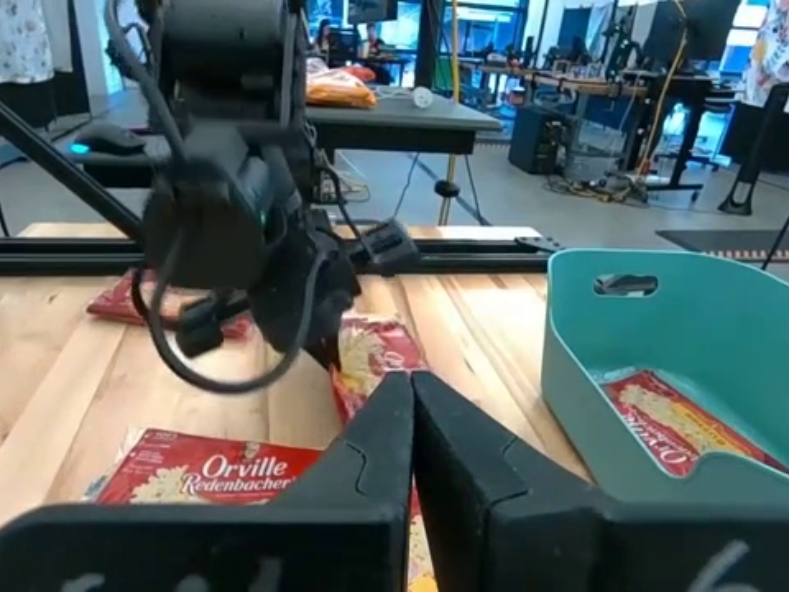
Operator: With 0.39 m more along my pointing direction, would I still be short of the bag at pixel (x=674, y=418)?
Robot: no
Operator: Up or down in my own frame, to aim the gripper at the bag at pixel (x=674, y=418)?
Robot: To aim directly at the bag at pixel (x=674, y=418), the end effector must shift, in its own frame, down.
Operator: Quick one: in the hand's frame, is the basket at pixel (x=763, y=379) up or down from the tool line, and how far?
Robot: The TCP, moving up or down in gripper coordinates to center on the basket at pixel (x=763, y=379), needs to go 0.149 m down.
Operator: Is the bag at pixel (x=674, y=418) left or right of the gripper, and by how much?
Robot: 0.236 m to the right to line up with the bag at pixel (x=674, y=418).
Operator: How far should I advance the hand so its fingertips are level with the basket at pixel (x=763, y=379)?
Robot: Still 0.271 m.
